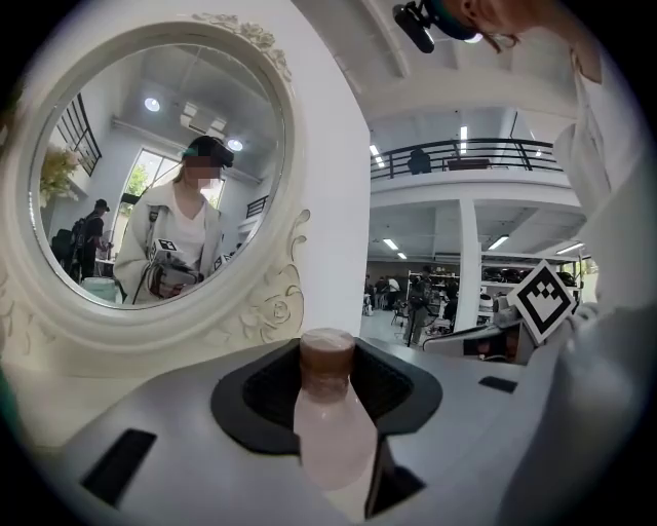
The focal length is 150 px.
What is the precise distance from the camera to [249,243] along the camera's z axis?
0.819 feet

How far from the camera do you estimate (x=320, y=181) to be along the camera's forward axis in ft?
1.348

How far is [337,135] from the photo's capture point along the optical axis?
18.79 inches

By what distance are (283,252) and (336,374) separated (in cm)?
24.9

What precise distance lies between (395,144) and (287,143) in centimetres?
526.8

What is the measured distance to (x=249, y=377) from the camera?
2.34 inches

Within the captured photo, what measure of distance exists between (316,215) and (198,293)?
319mm

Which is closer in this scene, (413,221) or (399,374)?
(399,374)

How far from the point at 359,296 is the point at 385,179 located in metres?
2.865

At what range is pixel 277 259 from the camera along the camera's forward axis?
0.287 m

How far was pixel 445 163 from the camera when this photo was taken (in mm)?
2248

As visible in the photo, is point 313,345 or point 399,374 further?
point 313,345

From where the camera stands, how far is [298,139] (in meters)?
0.302

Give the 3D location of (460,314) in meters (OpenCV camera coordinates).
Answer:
(1.776, 0.691, 1.628)

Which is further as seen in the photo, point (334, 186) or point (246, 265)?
point (334, 186)

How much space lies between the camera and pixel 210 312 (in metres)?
0.186

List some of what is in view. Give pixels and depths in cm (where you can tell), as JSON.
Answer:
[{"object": "person", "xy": [177, 241]}, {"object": "oval mirror", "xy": [154, 174]}, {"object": "brown cap", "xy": [327, 350], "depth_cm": 8.8}, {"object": "marker cube", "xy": [541, 298]}, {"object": "bottle", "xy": [334, 437]}]

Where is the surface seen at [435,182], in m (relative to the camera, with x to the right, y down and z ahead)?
(1.713, -1.272, 1.981)
